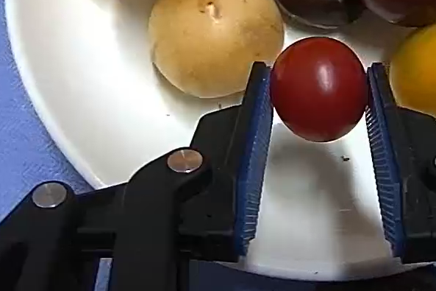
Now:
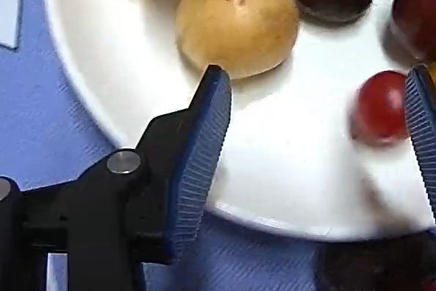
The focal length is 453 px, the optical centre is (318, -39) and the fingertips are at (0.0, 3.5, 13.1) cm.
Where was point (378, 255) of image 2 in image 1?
out of view
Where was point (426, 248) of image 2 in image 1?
[426, 284]
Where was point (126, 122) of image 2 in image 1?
[86, 143]
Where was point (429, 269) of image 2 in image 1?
out of view
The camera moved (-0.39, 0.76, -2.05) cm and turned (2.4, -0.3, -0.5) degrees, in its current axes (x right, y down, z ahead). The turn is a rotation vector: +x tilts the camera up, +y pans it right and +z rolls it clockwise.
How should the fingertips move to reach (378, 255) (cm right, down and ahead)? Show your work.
In image 1: out of view, so can't triangulate
Estimated depth ≈ 11.8 cm
Right of the camera ≈ 1.8 cm
Down from the camera ≈ 9.1 cm
From the fingertips = (right, down, depth) - fingertips = (1.8, 9.1, 11.8) - (0.0, 3.5, 13.1) = (1.8, 5.6, -1.3) cm
Between the fingers? no
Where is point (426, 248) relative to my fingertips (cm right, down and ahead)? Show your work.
In image 1: (426, 284)
Lens distortion: too large to triangulate
Estimated depth ≈ 12.0 cm
Right of the camera ≈ 3.4 cm
Down from the camera ≈ 9.1 cm
From the fingertips = (right, down, depth) - fingertips = (3.4, 9.1, 12.0) - (0.0, 3.5, 13.1) = (3.4, 5.6, -1.1) cm
Between the fingers? no
